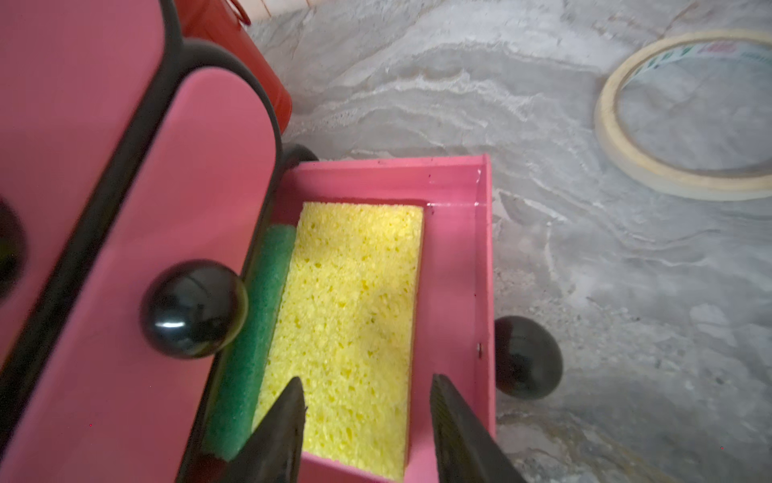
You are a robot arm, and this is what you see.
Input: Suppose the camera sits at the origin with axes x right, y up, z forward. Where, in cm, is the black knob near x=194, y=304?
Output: (-5.6, -2.0, 8.6)
